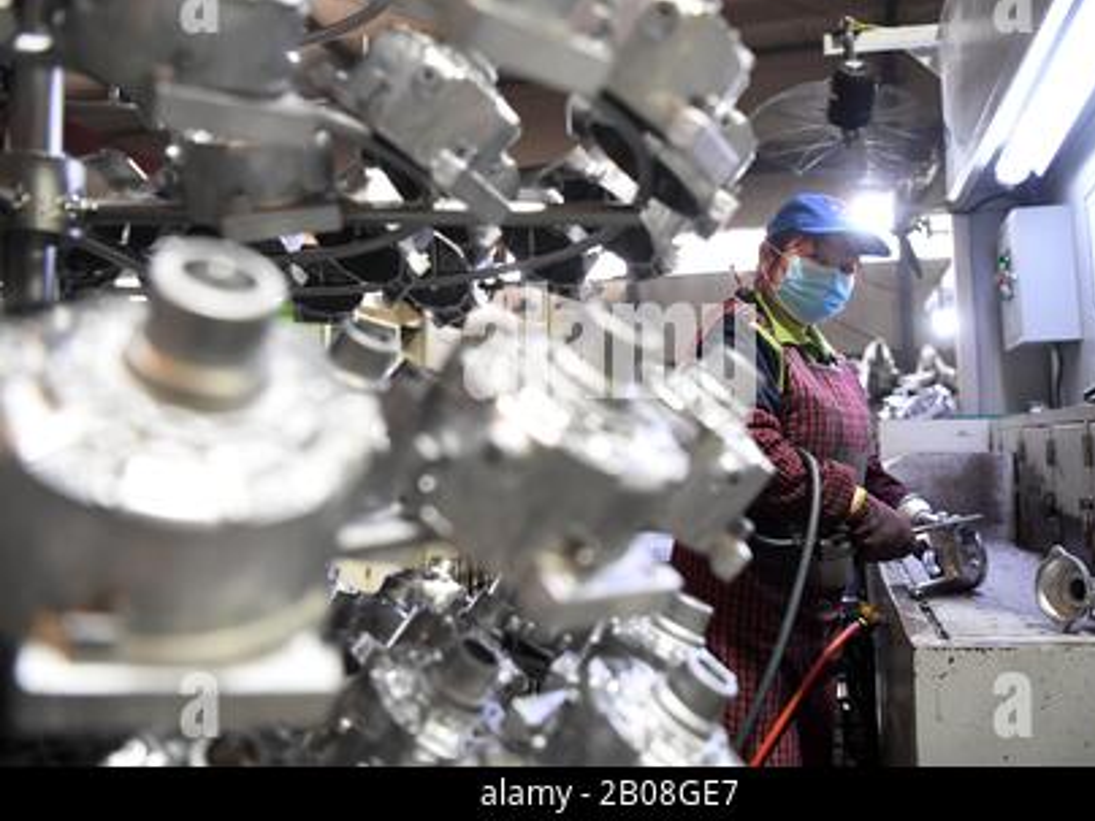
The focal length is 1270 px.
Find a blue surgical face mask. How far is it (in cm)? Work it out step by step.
Pixel: (814, 291)
Opposite edges: (776, 291), (849, 291)
Span in pixels = 849 − 776 = 73 px
Actual span ≈ 16.3 cm
Distance from the camera = focal length × actual span / span in pixels = 1270 × 16.3 / 73 = 283.6 cm
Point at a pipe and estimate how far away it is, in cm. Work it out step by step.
Pixel: (806, 689)
Opposite edges: (752, 765), (860, 619)
Span in pixels = √((860 − 752)² + (765 − 619)²) = 182 px
Actual span ≈ 35.9 cm
Distance from the camera = focal length × actual span / span in pixels = 1270 × 35.9 / 182 = 250.5 cm
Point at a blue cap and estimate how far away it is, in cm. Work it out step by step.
Pixel: (825, 223)
Opposite edges: (779, 212), (887, 245)
Span in pixels = √((887 − 779)² + (245 − 212)²) = 113 px
Actual span ≈ 24.7 cm
Distance from the camera = focal length × actual span / span in pixels = 1270 × 24.7 / 113 = 277.6 cm
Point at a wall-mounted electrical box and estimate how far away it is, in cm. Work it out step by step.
Pixel: (1039, 277)
Opposite edges: (1036, 207), (1039, 342)
Span in pixels = √((1039 − 1036)² + (342 − 207)²) = 135 px
Actual span ≈ 41.9 cm
Distance from the camera = focal length × actual span / span in pixels = 1270 × 41.9 / 135 = 394.2 cm
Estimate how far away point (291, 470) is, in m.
1.27
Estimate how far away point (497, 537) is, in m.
1.36
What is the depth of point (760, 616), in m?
2.72
